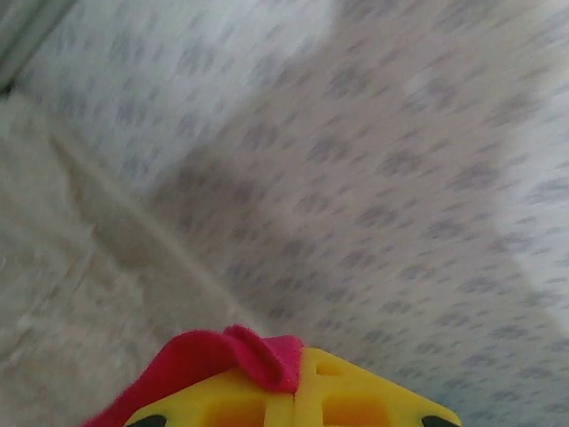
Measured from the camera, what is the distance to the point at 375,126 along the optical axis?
0.467 m

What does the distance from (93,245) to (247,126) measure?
25.3cm

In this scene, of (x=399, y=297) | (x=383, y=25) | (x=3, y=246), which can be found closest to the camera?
(x=383, y=25)

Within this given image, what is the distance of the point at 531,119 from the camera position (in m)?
0.422

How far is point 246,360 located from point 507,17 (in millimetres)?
417

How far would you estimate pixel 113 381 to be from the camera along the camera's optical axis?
48.5 cm

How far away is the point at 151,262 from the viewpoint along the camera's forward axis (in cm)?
59.3

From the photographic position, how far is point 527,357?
648mm

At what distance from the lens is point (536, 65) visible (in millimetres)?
390

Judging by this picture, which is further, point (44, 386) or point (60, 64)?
point (60, 64)

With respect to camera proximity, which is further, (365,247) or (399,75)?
(365,247)

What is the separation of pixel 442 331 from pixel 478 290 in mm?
109

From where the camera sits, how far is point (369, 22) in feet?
1.320

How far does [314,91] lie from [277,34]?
7.1cm

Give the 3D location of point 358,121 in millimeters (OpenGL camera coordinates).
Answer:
(84, 105, -468)

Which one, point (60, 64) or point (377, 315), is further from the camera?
point (377, 315)

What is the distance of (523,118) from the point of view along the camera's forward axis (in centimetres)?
42.3

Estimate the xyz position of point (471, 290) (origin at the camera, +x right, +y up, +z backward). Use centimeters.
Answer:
(27.1, -11.2, -58.8)

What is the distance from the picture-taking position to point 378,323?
67.8 centimetres

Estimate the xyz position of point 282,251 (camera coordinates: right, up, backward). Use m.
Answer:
(-0.003, -0.057, -0.625)

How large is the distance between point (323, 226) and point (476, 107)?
0.245 meters

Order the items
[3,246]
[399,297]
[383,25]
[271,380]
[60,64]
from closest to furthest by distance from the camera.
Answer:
[271,380], [383,25], [3,246], [60,64], [399,297]

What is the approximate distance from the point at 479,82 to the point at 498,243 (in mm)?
221
